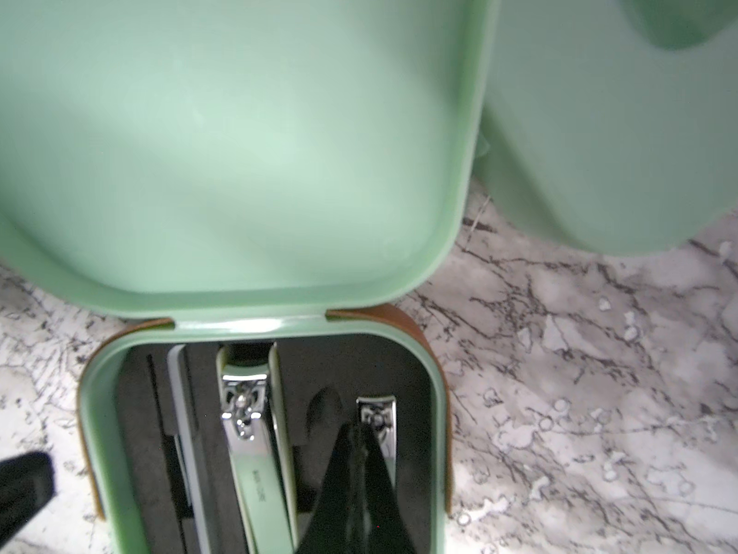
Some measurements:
> Depth reading at the big clipper at [256, 460]? A rough figure will do.
Approximately 10 cm.
> Check whether the distance from the camera to the small clipper at [378, 421] is below 20 cm. Yes or no?
Yes
> Estimate how far the spot at pixel [558, 77] lies from the big clipper at [256, 460] in the physical scene. A rough figure will do.
Somewhere around 12 cm.
> How far from the camera would you say the file at [185, 432] is? A rough figure will do.
I'd say 9 cm.
> Tell me if the spot at pixel [160, 424] is beyond 4 cm from the camera. Yes or no?
Yes
> Say the depth of the spot at pixel [498, 151]. A rough figure will do.
Roughly 7 cm.
